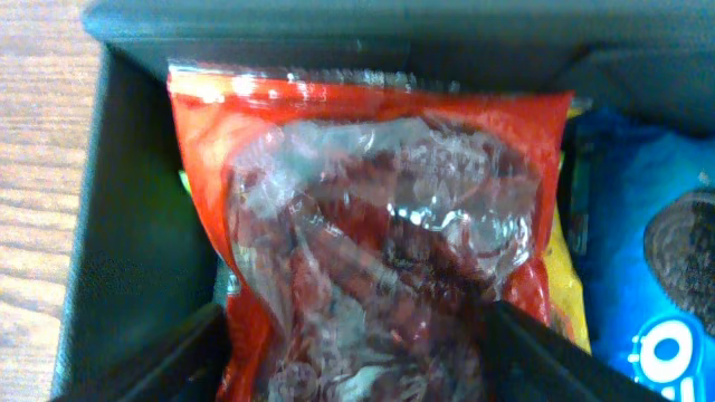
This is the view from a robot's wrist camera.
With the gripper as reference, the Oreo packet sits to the right.
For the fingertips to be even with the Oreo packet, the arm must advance 26 mm.
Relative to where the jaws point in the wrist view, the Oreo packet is 21 mm up.
